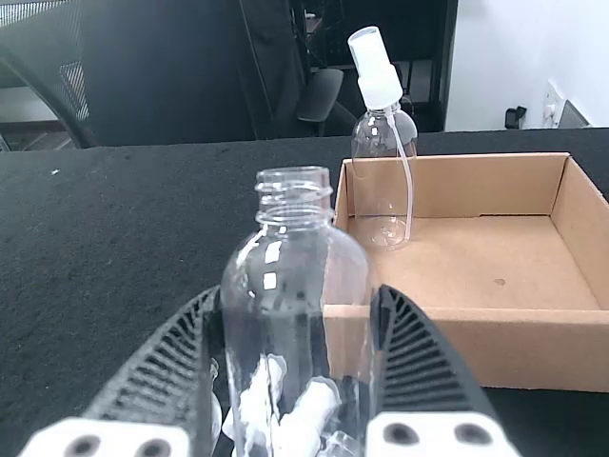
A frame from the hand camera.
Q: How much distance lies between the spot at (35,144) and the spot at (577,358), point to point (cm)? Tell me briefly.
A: My estimate is 252.1 cm.
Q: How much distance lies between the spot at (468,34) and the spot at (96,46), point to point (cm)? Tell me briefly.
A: My estimate is 131.2 cm.
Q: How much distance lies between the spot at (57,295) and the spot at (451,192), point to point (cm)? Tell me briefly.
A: My estimate is 31.7 cm.
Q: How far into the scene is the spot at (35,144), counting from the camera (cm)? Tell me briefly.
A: That's 219.7 cm.
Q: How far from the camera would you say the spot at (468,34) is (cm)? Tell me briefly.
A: The depth is 155.3 cm.
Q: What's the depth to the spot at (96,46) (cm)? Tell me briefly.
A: That's 72.7 cm.
